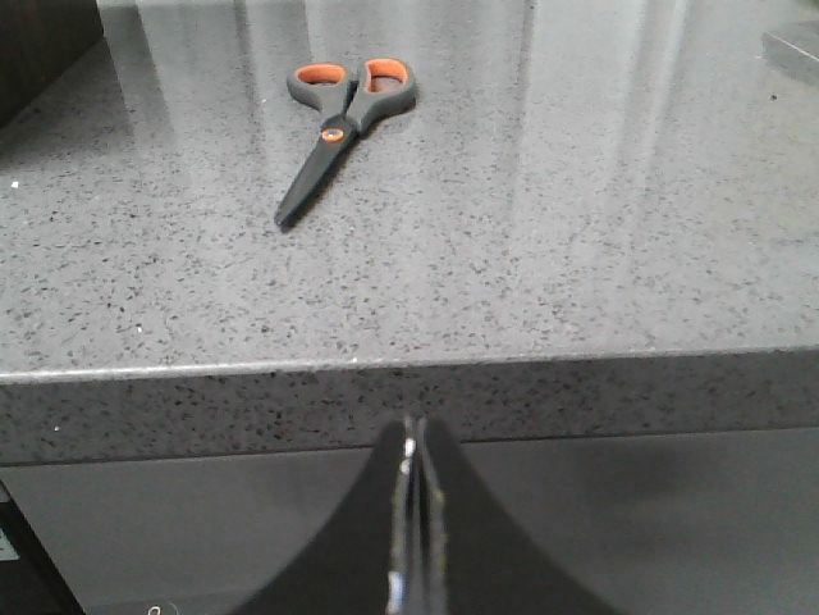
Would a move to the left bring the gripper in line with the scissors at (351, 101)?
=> yes
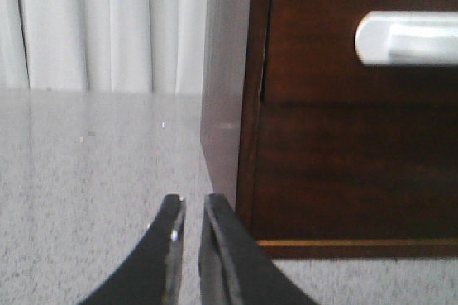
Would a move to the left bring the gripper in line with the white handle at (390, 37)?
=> no
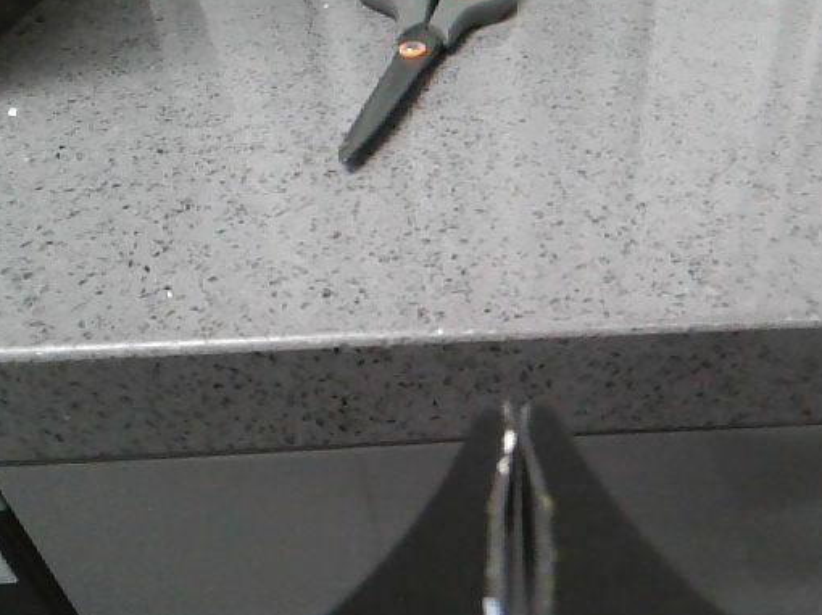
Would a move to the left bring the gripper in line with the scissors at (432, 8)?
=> yes
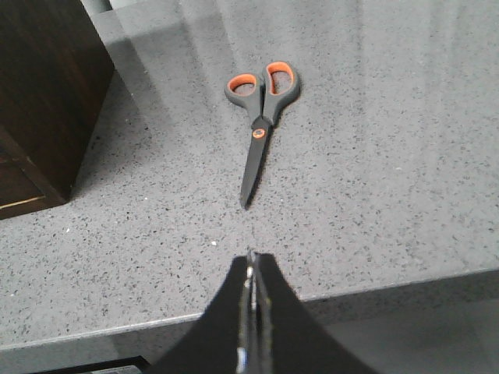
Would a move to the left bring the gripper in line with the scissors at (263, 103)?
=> no
